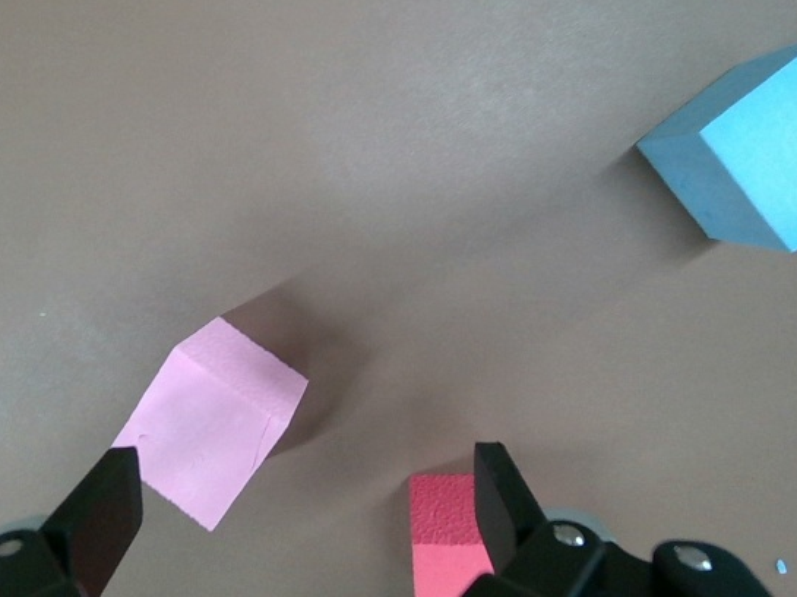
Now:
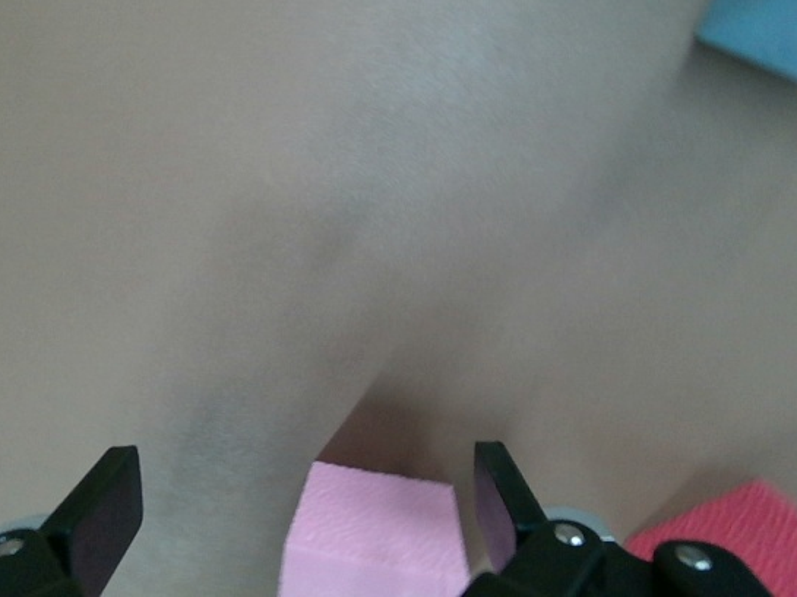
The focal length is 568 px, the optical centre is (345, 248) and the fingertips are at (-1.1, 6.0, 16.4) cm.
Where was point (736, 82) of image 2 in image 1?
[646, 190]
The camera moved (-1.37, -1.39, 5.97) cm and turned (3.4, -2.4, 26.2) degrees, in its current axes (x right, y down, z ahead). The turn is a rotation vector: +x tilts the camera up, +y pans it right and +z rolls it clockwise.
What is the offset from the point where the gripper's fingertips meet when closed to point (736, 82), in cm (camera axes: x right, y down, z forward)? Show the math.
Same point in image 1: (646, 190)
Lens distortion: small
Corrected for the turn = (646, 190) rotated by (-3.4, 2.4, -26.2) degrees = (623, 88)
Parallax in x = 623 − 736 = -113 px
Pixels from centre = 623 − 345 = 278 px
Depth = (focal length × move right − pixels from centre × move ahead) ÷ parallax = (568 × (-1.37) − 278 × 5.97) ÷ (-113) = (-778.16 − 1659.66) ÷ (-113) = -2437.82 ÷ (-113) = 21.6 cm
Right of the camera ≈ 15.1 cm
Down from the camera ≈ -6.4 cm
From the fingertips = (right, down, depth) − fingertips = (15.1, -6.4, 21.6) − (-1.1, 6.0, 16.4) = (16.2, -12.4, 5.2) cm
Between the fingers? no
